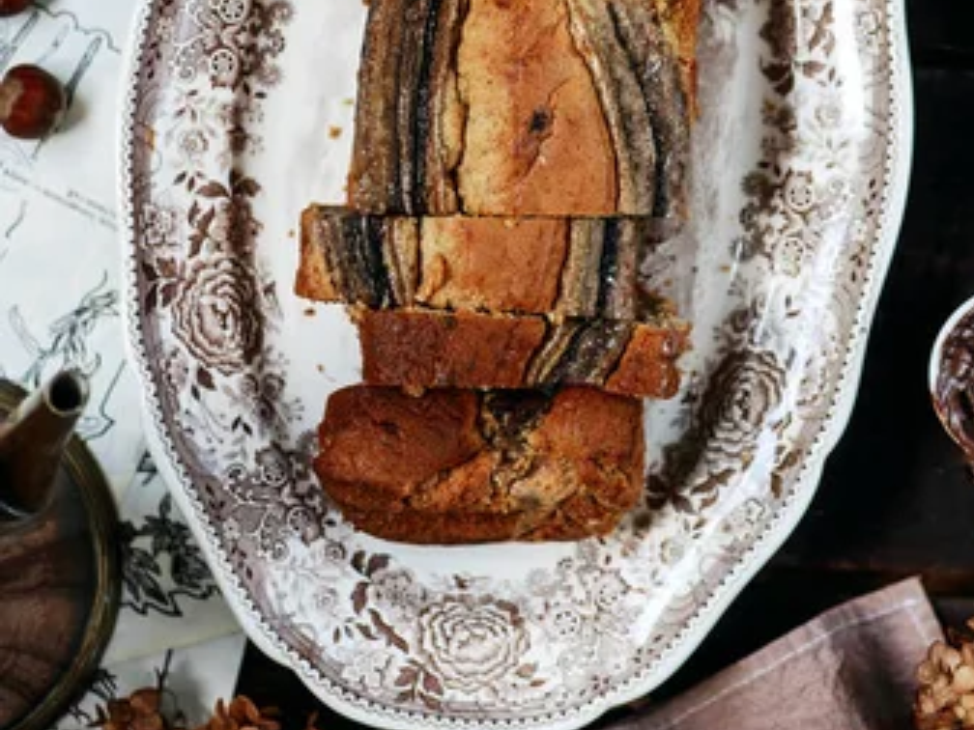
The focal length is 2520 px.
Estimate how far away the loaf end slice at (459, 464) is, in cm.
75.7
